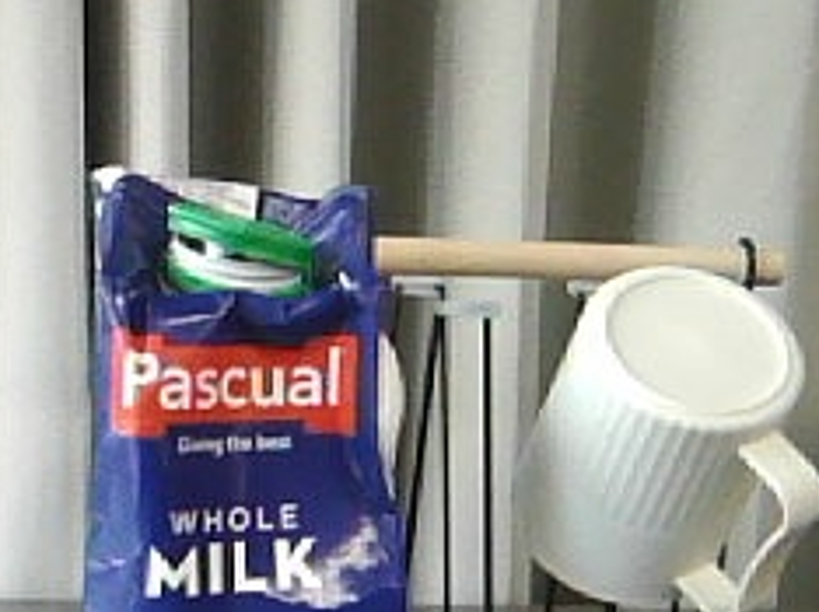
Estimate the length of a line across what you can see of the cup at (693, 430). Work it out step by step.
Actual size ≈ 11.5 cm
Edge pixels: (621, 602), (751, 296)
Size in the image = √((751 - 621)² + (602 - 296)²) = 332 px
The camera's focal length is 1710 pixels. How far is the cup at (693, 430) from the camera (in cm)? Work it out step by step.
Distance from the camera = focal length · actual size / size in the image = 1710 · 11.5 / 332 = 59.2 cm
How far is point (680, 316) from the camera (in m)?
0.570
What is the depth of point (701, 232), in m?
0.767
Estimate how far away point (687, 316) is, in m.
0.571
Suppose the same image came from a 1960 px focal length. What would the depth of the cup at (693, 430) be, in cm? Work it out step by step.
Distance from the camera = focal length · actual size / size in the image = 1960 · 11.5 / 332 = 67.9 cm
